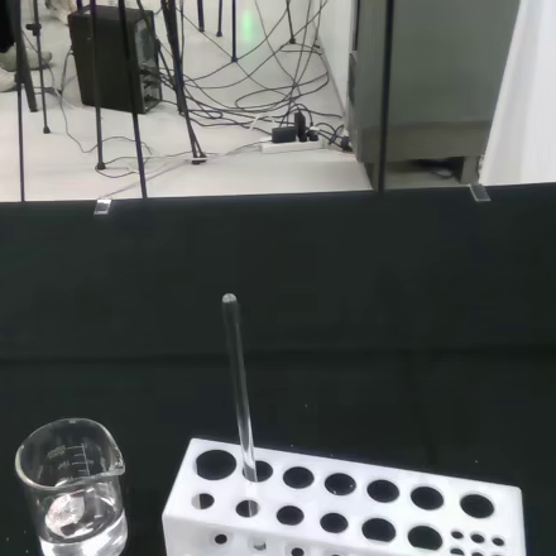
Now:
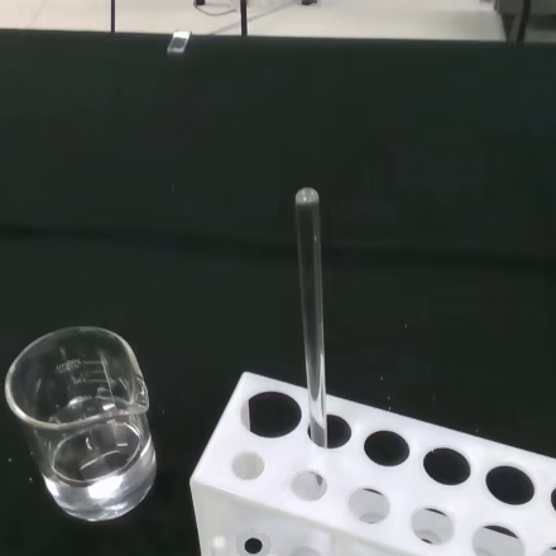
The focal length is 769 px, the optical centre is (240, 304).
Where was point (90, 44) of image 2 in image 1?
[29, 214]
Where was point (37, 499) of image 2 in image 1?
out of view
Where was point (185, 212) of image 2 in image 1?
[125, 338]
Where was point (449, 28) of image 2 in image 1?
[323, 178]
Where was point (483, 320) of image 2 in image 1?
[363, 396]
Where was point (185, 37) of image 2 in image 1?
[107, 202]
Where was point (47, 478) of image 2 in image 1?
[44, 541]
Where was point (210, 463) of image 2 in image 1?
[175, 501]
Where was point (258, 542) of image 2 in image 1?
out of view
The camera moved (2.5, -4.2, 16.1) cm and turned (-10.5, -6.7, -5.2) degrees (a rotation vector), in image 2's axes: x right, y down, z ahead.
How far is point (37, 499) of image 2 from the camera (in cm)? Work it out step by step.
In image 1: out of view, so can't triangulate
Depth ≈ 45.8 cm
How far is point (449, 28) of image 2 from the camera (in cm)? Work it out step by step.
In image 1: (323, 178)
Lens distortion: small
Without the rotation = (323, 178) rotated by (10.5, 6.7, 5.2) degrees = (441, 36)
Parallax in x = 441 - 449 = -8 px, too small to triangulate
Depth ≈ 236.8 cm
